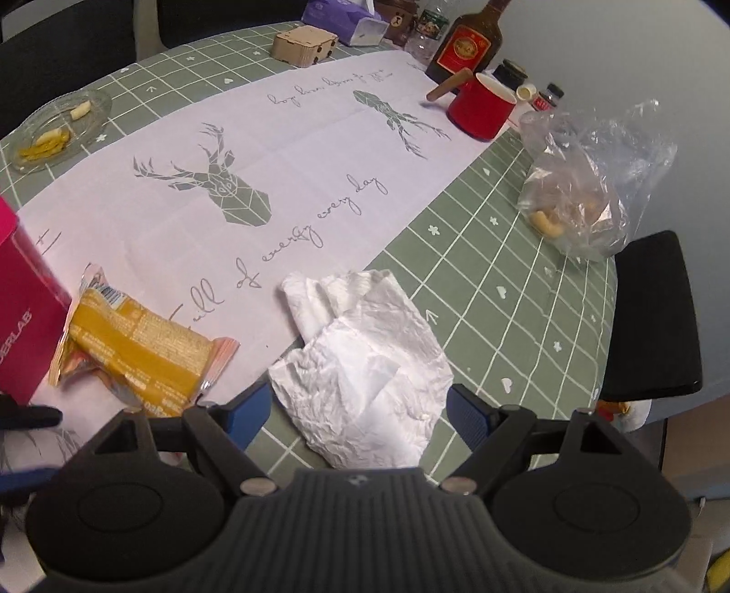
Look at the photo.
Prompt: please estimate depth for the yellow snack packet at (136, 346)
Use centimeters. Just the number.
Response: 17.4

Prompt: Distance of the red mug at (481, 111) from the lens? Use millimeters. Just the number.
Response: 445

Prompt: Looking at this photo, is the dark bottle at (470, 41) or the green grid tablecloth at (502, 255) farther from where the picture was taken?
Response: dark bottle

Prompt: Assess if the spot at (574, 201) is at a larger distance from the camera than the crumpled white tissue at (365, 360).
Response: Yes.

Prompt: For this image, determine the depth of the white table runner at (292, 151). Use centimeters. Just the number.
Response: 33.5

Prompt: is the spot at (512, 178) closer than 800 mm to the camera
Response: Yes.

